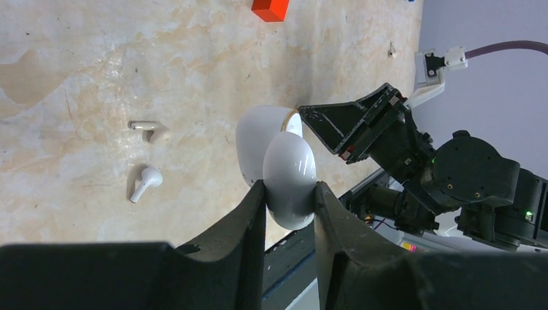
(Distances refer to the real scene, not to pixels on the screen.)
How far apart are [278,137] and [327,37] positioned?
35.0 centimetres

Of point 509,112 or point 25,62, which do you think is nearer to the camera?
point 25,62

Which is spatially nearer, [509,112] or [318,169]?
[318,169]

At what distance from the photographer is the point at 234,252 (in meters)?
0.07

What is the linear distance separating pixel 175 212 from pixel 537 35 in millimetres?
793

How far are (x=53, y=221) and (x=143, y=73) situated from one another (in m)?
0.12

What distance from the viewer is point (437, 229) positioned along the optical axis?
1.755ft

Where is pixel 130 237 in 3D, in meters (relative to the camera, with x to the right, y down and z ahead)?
(-0.121, 0.070, 0.273)

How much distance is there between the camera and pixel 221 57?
1.001ft

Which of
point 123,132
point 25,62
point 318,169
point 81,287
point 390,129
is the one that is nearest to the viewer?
point 81,287

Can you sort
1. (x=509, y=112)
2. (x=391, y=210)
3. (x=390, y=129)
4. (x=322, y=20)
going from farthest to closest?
(x=509, y=112) > (x=391, y=210) > (x=322, y=20) > (x=390, y=129)

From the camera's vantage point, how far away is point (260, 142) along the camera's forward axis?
0.15 meters

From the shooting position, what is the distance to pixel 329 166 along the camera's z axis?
51.4 cm

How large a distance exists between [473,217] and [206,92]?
29.7 centimetres

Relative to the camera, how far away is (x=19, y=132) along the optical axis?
20.1 centimetres

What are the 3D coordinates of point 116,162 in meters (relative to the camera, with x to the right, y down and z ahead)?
(-0.122, 0.006, 0.251)

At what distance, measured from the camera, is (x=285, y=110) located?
0.15m

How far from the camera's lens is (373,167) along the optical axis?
673mm

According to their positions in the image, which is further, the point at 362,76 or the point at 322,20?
the point at 362,76

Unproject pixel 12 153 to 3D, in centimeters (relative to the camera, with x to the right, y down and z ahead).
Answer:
(-16.1, -0.1, 20.1)

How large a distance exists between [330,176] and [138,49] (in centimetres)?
36.2

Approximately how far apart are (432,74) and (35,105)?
349 millimetres

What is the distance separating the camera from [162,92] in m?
0.27
